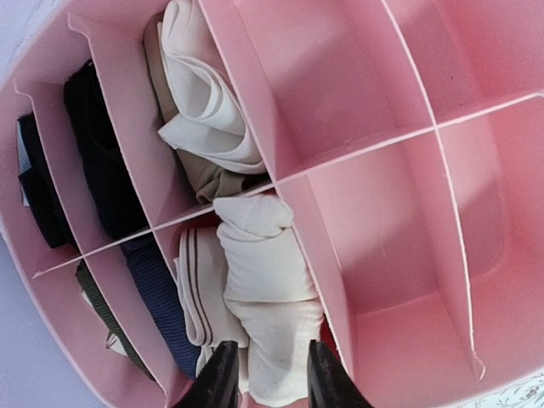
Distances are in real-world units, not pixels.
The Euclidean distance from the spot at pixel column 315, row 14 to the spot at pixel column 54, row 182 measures seven inches.
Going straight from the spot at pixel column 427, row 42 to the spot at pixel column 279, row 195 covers five inches.
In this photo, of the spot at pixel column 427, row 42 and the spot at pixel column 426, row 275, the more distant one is the spot at pixel column 426, row 275.
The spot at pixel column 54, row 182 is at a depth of five inches.
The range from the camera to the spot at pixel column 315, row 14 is five inches.
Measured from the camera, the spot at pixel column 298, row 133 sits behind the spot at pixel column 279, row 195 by two inches.
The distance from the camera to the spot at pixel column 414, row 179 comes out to six inches.
